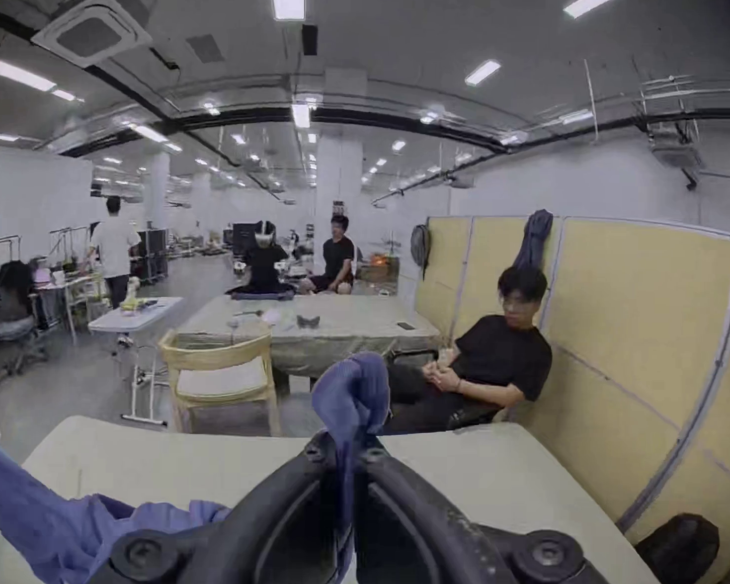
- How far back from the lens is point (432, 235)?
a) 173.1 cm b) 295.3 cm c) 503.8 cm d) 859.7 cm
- b
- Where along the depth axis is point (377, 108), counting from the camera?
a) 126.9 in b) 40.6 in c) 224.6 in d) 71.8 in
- c
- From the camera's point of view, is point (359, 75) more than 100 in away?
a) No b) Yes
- b
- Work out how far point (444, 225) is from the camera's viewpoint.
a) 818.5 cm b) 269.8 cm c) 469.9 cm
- b
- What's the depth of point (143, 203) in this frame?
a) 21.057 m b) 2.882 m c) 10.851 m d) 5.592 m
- d
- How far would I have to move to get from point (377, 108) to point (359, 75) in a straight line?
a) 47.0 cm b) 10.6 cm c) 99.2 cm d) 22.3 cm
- c
